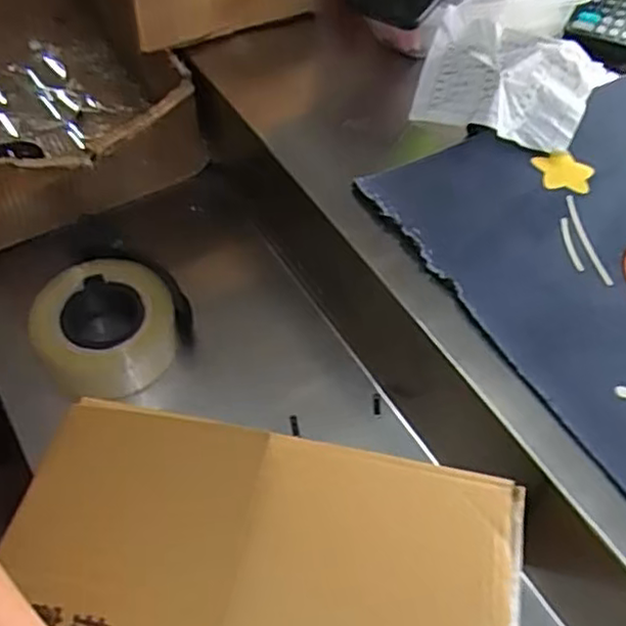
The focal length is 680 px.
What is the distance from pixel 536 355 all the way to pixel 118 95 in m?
0.639

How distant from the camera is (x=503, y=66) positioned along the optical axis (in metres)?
0.635

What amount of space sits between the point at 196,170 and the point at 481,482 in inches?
19.72

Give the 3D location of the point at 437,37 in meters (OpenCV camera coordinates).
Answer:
(0.127, -0.281, 0.675)

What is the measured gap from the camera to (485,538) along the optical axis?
41.3 centimetres

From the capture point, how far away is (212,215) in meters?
0.783

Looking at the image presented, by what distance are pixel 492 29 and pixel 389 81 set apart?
0.128 metres

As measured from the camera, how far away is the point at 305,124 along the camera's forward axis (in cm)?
74.8

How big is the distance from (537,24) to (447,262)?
1.154 ft

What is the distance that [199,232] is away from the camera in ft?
2.658

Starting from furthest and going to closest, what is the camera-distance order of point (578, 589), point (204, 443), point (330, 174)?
point (330, 174)
point (578, 589)
point (204, 443)

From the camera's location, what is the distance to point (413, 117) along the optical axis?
661mm

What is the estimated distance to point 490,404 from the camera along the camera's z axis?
1.595ft

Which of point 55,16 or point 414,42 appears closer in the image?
point 414,42

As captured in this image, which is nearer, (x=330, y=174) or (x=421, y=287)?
(x=421, y=287)

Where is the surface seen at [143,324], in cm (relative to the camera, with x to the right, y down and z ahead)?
(-15.5, 1.0, 62.8)

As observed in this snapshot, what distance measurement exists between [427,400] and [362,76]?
37.1cm

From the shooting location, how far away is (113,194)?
29.99 inches

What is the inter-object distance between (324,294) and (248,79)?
243mm

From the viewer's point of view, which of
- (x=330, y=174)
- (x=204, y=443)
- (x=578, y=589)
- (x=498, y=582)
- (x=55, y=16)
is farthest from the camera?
(x=55, y=16)

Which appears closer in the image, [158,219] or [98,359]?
[98,359]

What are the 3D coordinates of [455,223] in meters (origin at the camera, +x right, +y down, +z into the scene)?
(0.122, -0.076, 0.568)

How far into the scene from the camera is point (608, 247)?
0.558 meters
